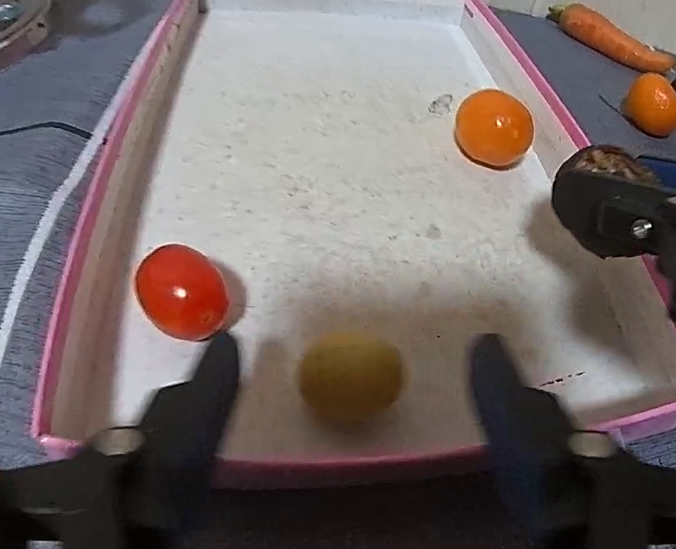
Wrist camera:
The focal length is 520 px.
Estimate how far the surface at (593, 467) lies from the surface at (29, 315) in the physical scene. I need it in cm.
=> Around 16 cm.
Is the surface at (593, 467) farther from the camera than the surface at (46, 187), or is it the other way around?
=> The surface at (46, 187).
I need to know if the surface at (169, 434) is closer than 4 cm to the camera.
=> No.
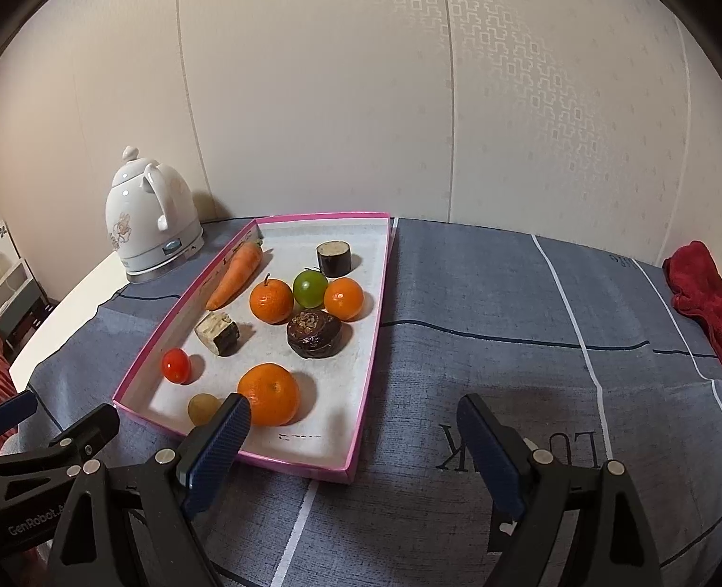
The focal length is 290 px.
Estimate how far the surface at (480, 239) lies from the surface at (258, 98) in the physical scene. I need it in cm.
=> Around 37 cm.
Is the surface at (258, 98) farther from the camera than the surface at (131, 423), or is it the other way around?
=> The surface at (258, 98).
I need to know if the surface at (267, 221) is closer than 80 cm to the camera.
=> Yes.
